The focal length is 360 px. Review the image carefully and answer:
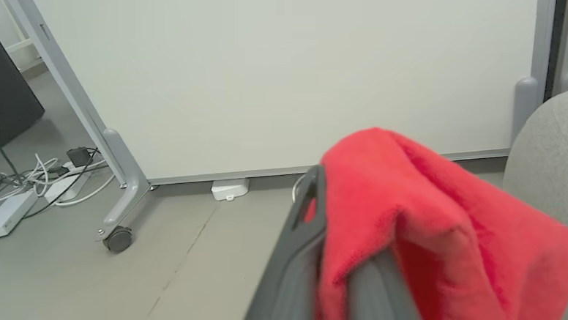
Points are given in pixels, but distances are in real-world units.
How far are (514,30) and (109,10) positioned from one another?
789 mm

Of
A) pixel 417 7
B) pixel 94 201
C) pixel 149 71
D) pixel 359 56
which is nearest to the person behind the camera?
pixel 417 7

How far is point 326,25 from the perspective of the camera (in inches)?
26.33

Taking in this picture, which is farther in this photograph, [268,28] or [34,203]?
[34,203]

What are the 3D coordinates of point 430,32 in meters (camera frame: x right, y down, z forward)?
(0.269, -0.236, 0.623)

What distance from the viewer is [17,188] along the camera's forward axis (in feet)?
4.570

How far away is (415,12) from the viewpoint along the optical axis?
610 mm

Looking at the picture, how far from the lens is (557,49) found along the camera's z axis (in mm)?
589

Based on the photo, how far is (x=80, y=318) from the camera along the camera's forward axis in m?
0.798

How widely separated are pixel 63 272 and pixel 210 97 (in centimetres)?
57.2

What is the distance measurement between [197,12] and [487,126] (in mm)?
633

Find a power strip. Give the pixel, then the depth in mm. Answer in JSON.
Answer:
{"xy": [5, 217], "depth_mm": 1201}

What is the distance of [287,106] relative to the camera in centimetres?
79.4

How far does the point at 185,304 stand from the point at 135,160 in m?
0.443

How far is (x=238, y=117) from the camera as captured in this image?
84.6cm

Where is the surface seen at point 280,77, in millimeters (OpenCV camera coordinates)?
(-6, -173, 757)

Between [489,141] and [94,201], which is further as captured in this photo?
[94,201]

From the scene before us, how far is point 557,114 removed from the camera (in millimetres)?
363
